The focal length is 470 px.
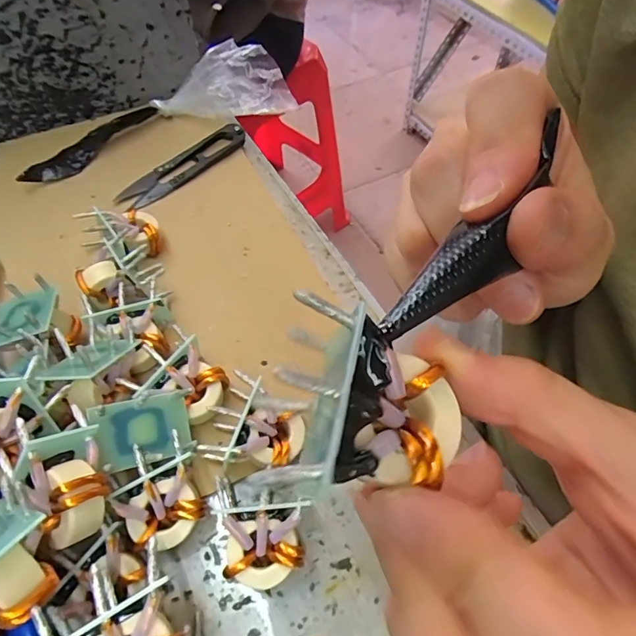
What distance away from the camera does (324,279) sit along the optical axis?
0.922ft

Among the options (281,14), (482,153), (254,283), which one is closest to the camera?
(482,153)

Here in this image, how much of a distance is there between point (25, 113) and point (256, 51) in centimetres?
17.4

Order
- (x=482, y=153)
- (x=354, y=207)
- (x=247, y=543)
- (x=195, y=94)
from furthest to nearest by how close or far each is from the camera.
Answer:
(x=354, y=207)
(x=195, y=94)
(x=247, y=543)
(x=482, y=153)

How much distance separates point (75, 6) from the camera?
0.989ft

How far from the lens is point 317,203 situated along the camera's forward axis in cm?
113.2

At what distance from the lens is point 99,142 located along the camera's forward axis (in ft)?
1.09

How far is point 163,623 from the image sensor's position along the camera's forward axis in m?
0.16

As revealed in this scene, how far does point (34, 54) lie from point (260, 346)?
25.9 centimetres

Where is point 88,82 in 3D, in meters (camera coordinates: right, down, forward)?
(-0.170, -0.175, 0.342)

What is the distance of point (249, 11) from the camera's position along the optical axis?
0.66 metres

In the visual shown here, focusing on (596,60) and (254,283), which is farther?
(254,283)

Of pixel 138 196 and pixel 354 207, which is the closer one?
pixel 138 196

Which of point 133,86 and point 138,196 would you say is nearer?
point 138,196

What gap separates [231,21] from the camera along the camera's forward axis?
643 millimetres

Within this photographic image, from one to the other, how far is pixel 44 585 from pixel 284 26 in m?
0.82

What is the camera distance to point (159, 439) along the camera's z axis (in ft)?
0.67

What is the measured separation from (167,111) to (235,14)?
0.40 m

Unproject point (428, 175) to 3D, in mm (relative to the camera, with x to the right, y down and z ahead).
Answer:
(31, -40, 128)

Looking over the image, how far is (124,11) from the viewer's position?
31.7 centimetres

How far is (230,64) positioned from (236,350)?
225 millimetres

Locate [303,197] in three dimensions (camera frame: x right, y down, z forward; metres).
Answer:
(-0.033, -0.282, 1.080)

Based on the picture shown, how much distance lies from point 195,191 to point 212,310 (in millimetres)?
99
